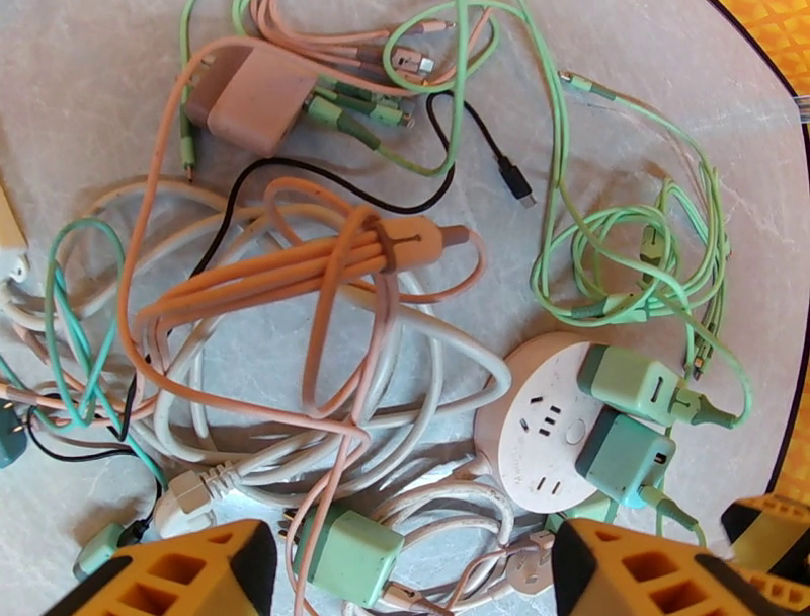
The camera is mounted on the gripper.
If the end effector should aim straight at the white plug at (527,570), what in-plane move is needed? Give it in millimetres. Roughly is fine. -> 73 to the right / 157 down
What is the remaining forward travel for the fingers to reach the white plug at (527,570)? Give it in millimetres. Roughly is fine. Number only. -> 71
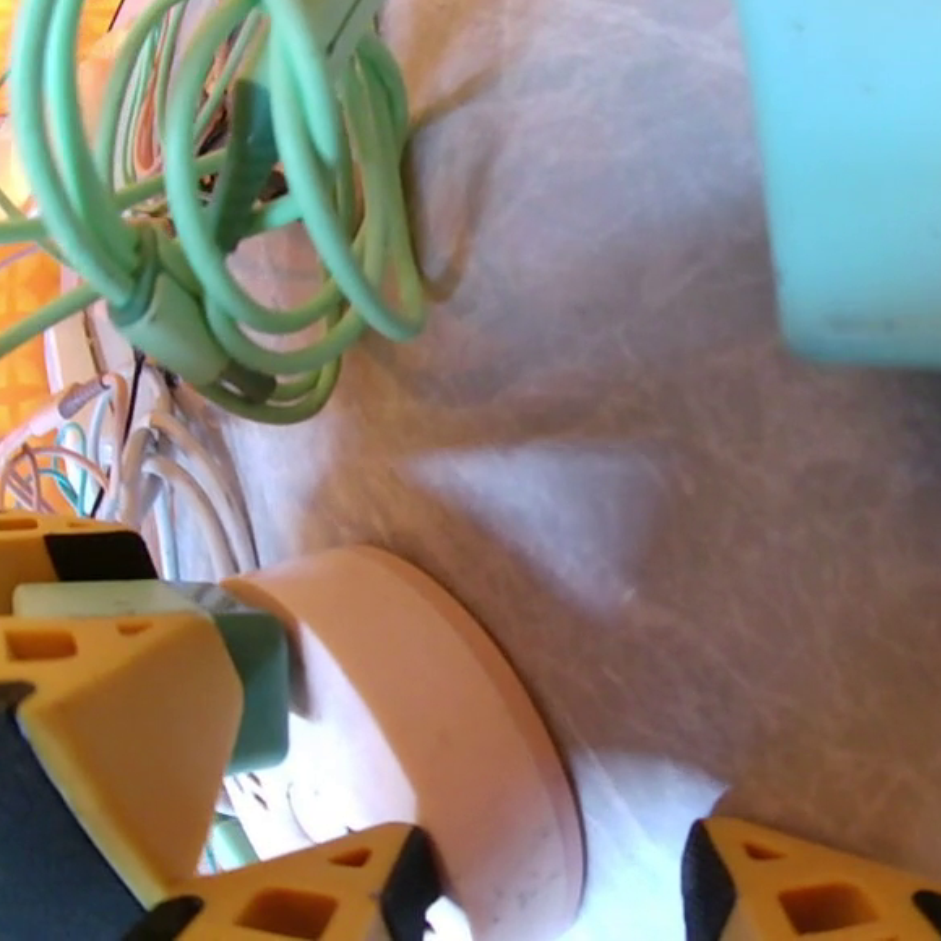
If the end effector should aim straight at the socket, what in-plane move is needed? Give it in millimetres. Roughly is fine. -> 18 to the left / 10 up
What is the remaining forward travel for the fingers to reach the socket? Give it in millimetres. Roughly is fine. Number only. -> 12
